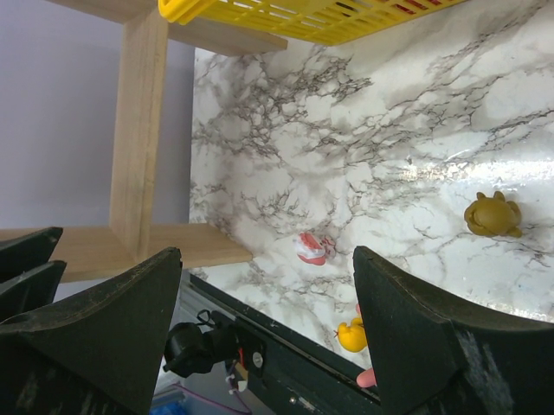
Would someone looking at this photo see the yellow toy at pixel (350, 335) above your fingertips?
no
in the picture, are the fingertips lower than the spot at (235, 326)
no
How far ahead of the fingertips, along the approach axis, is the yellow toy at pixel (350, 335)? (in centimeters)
6.3
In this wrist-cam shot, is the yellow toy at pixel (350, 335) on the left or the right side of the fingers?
right
